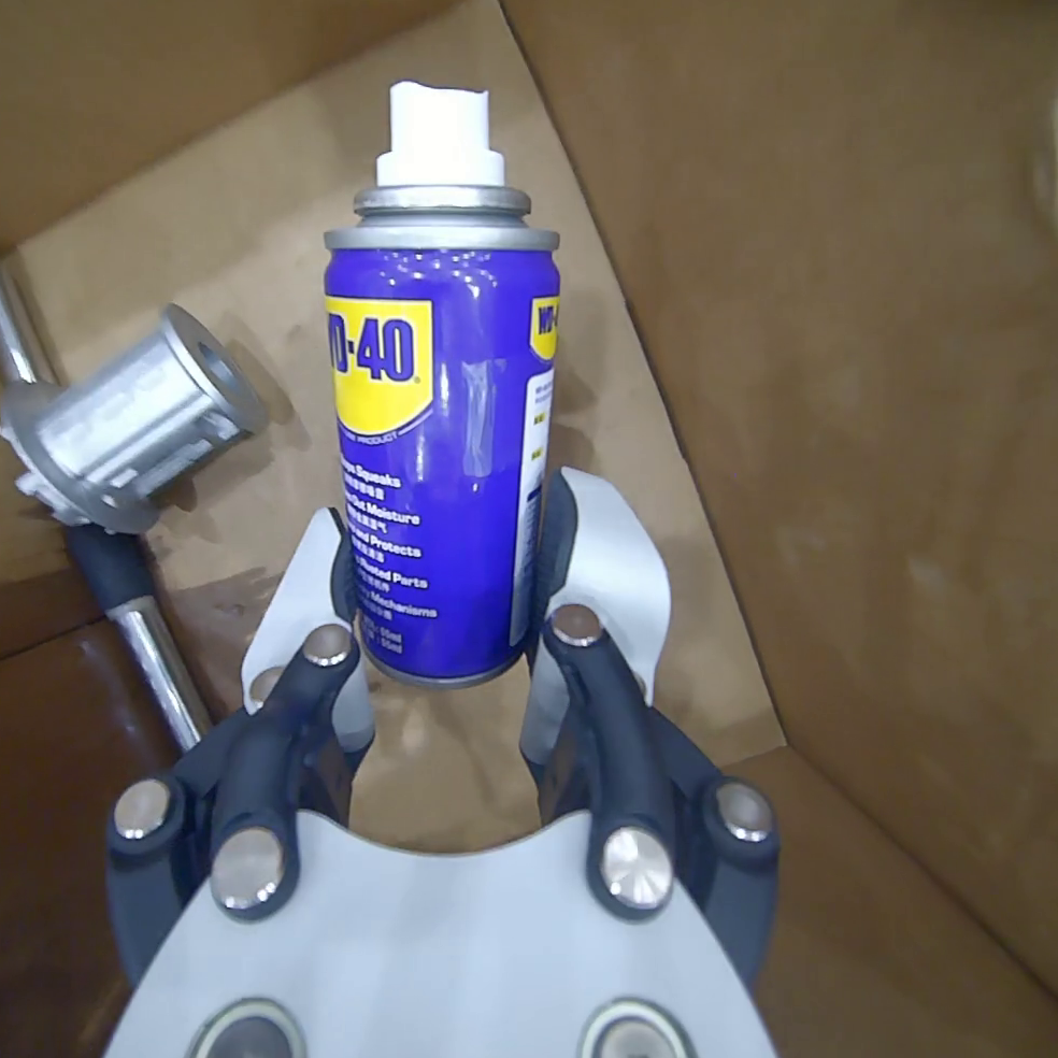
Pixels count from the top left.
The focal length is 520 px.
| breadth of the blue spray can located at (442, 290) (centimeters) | 3.9 |
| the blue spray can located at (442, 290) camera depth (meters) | 0.079 |
